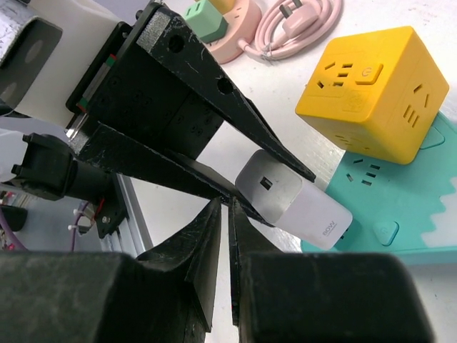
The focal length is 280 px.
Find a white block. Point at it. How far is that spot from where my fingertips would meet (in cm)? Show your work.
Where the fingertips would meet: at (224, 204), depth: about 14.9 cm
White block: at (300, 204), depth: about 15.0 cm
Forward = object depth - fingertip depth = 15.0 - 14.9 = 0.1 cm
Right of the fingertips: about 4.1 cm
Down from the fingertips: about 0.0 cm
Straight-line distance = sqrt(forward^2 + right^2 + down^2) = sqrt(0.1^2 + 4.1^2 + 0.0^2) = 4.1 cm
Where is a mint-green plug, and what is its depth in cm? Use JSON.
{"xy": [207, 20], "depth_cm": 35.2}
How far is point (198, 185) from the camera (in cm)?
15.9
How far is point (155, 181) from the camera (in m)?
0.153
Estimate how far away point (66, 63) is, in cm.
12.1
